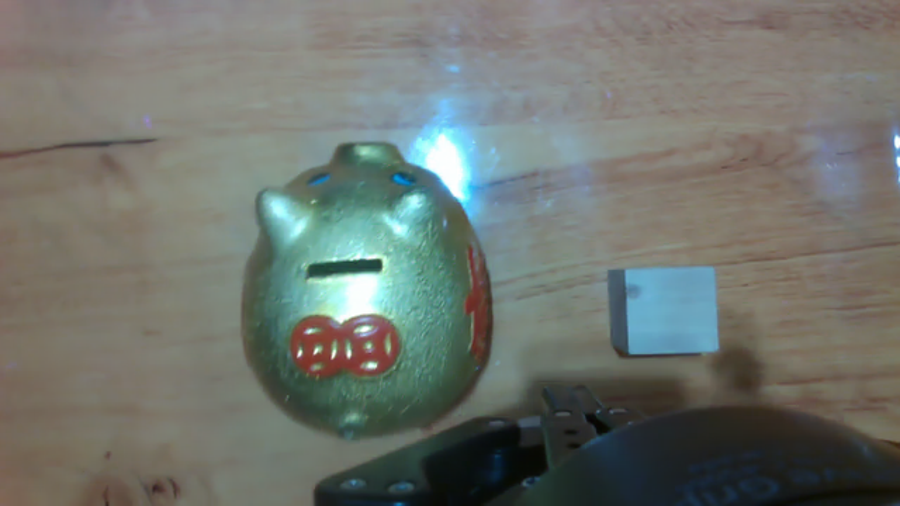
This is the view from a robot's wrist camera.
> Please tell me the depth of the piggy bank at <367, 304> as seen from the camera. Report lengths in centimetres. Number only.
29.5
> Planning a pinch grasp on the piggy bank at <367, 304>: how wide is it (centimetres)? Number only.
12.6
